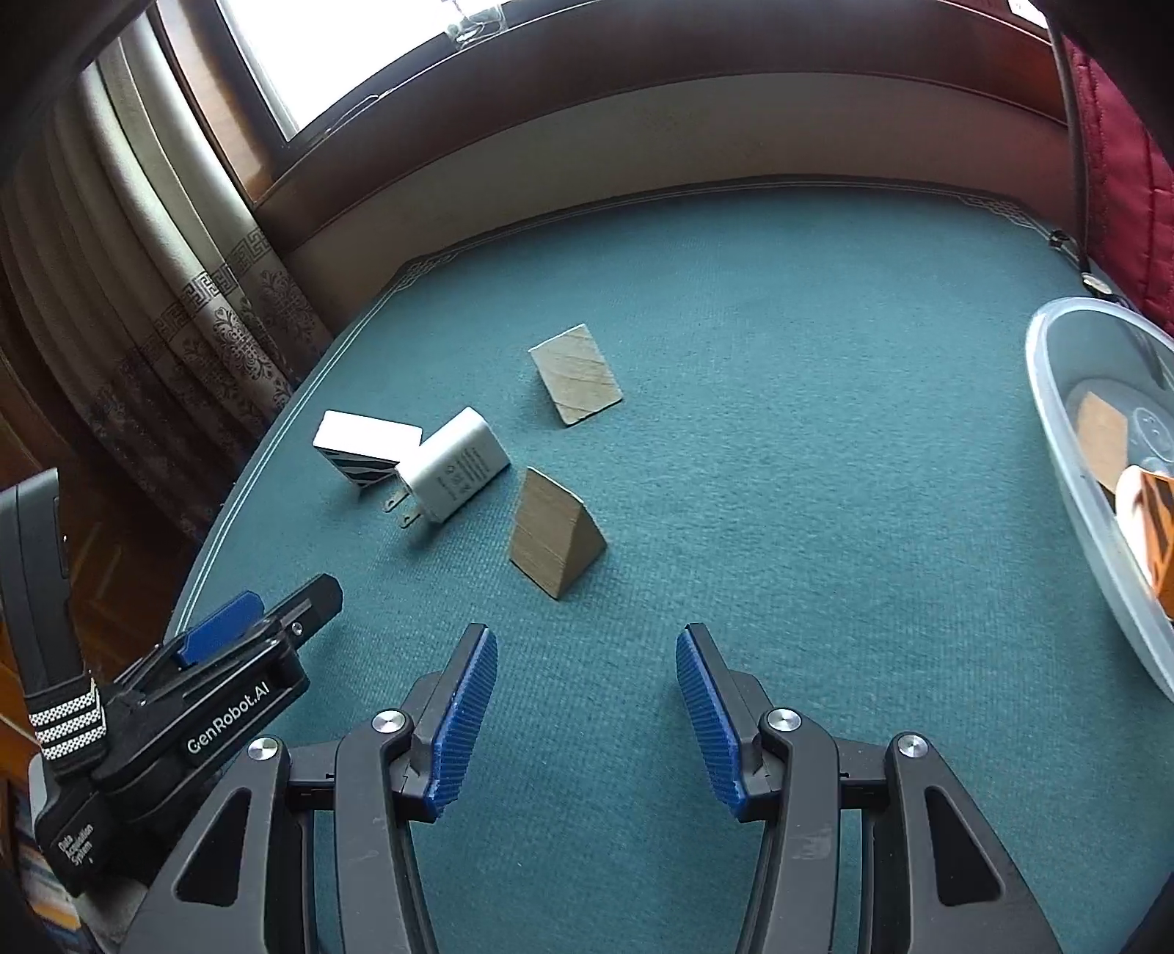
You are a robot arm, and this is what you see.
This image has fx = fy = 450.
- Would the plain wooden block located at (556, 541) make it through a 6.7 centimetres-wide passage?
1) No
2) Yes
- 2
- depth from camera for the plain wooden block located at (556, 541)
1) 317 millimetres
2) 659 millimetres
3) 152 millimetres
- 3
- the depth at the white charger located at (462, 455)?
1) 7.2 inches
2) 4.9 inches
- 1
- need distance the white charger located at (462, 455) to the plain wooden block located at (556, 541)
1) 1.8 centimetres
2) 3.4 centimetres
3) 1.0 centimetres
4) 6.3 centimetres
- 4
